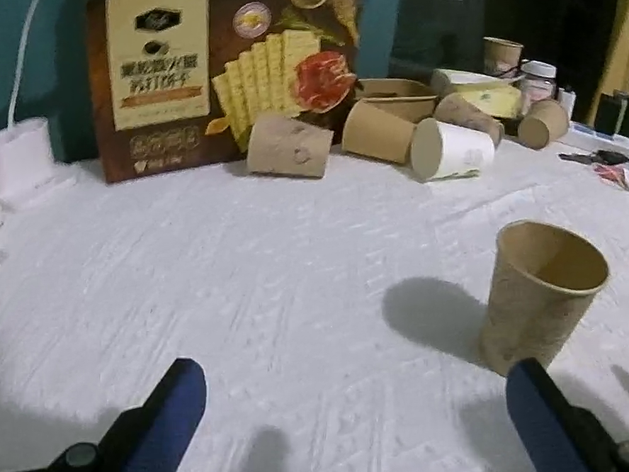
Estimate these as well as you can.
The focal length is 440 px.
Compare the depth of the white desk lamp and the brown paper cup located at (526, 326). Which is farther? -> white desk lamp
How long would a straight line from the white cup located at (443, 150) to the brown cracker box located at (188, 57) be (centimeters)? Number only. -> 30.9
What would a ruler say the white cup located at (443, 150) is, lengthwise (centimeters)? Number only. -> 10.0
